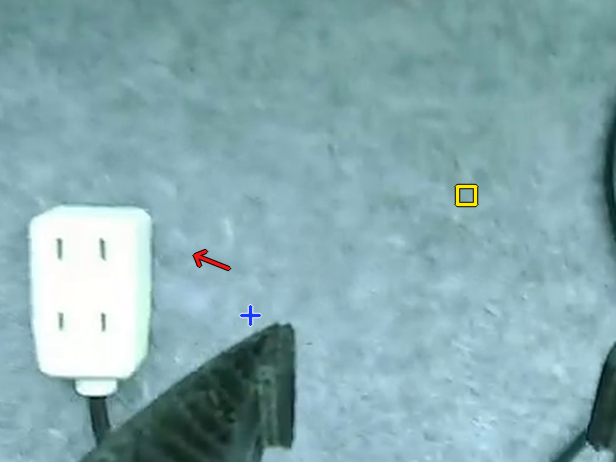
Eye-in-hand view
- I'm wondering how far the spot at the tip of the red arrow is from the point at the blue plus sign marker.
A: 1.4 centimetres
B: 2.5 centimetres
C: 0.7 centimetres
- B
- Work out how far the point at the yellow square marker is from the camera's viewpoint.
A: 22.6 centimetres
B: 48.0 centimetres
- A
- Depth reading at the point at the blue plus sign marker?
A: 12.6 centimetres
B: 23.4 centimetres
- B
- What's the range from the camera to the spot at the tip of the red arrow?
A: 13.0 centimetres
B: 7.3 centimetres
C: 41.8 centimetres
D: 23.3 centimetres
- D
